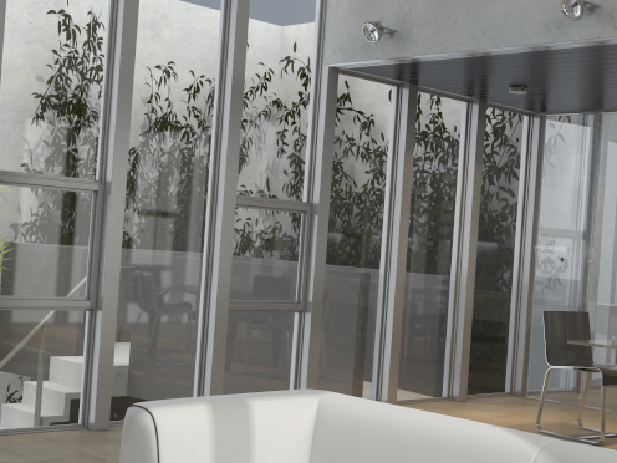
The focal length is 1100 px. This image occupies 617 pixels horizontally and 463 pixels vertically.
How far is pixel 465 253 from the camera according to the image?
9.76 meters

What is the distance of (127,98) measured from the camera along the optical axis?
290 inches

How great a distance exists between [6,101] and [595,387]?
5.66 meters

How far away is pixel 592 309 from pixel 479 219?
1303 mm

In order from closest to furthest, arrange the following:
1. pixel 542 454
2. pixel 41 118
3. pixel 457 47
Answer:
pixel 542 454 < pixel 41 118 < pixel 457 47

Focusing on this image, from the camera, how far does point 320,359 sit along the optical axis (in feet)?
28.7

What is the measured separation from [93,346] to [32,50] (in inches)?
76.1

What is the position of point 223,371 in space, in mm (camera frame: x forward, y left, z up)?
(7969, 606, -1004)

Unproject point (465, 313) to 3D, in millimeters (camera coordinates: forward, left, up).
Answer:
(9740, -1401, -726)

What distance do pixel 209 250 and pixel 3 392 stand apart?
1765 mm

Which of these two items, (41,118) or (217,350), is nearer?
(41,118)

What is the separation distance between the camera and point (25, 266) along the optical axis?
7.06m

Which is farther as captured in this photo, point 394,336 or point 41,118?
point 394,336

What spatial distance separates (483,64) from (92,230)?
2.99 m

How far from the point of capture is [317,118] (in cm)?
859

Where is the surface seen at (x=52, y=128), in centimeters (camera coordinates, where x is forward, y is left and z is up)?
(715, 161, 65)

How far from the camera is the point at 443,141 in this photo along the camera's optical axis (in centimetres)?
962

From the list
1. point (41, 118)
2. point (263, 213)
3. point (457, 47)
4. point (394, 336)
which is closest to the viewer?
point (41, 118)

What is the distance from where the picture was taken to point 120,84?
7325mm

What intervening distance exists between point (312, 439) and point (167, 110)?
3.91 meters

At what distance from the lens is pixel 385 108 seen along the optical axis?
359 inches

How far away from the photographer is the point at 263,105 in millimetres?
8268

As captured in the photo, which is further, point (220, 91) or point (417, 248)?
point (417, 248)
